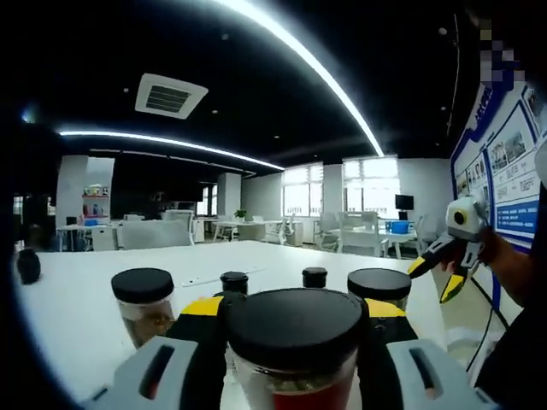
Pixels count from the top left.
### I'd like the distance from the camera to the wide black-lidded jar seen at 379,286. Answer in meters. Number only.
0.16

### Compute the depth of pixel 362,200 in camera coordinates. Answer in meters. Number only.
4.38

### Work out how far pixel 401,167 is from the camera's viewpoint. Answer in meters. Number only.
3.77

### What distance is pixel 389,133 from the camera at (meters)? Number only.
3.03

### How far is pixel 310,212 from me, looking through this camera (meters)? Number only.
5.38

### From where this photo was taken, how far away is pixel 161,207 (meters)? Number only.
4.39

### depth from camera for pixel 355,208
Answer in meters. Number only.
4.50

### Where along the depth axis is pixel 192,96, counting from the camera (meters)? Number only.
1.70

